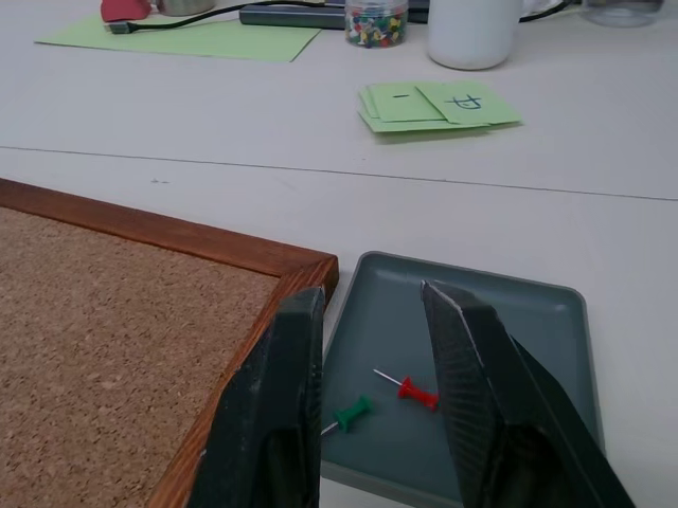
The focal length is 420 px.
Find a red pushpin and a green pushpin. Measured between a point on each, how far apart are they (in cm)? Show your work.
Red pushpin: at (408, 391), depth ≈ 14.2 cm
Green pushpin: at (361, 407), depth ≈ 13.8 cm
Offset in the image plane ≈ 1.7 cm
Depth offset = 14.2 - 13.8 = 0.4 cm
Straight-line distance = sqrt(offset in the image plane^2 + depth offset^2) = sqrt(1.7^2 + 0.4^2) = 1.7 cm
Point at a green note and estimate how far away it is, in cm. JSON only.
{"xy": [467, 103], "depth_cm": 29.3}
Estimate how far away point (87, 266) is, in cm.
18.3
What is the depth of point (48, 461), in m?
0.124
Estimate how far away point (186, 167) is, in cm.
25.4
